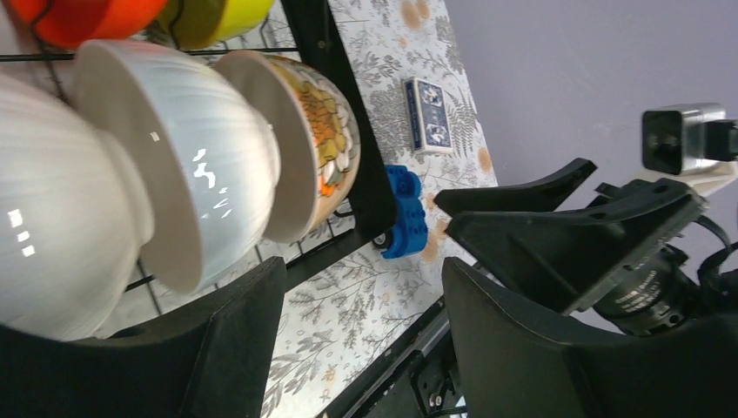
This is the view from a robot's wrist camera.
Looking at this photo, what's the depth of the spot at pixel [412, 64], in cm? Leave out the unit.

48.1

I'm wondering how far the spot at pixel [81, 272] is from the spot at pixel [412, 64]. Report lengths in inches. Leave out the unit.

17.5

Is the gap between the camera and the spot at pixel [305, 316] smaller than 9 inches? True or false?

false

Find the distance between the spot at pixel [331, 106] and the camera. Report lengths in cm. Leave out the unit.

20.0

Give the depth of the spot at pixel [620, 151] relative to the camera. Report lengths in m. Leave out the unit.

0.550

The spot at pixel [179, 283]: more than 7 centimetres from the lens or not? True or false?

true

